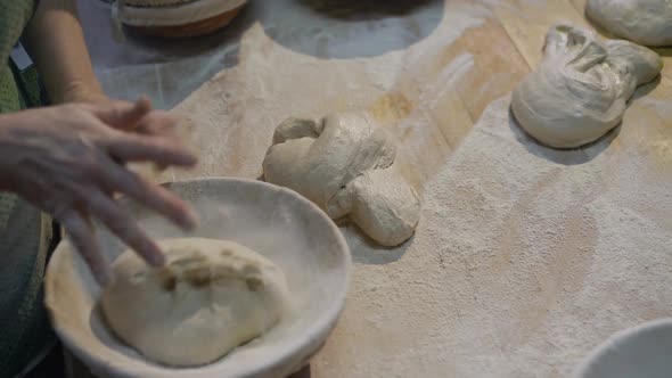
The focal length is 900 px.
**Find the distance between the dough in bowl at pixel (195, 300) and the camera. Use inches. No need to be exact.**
about 33 in

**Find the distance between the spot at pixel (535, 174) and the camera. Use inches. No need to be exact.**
about 47 in

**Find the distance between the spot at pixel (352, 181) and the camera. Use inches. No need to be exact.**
about 43 in

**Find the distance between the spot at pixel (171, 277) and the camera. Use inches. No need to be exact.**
about 33 in

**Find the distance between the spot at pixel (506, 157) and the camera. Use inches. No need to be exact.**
about 48 in

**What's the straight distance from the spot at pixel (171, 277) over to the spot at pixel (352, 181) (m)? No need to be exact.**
about 0.33 m

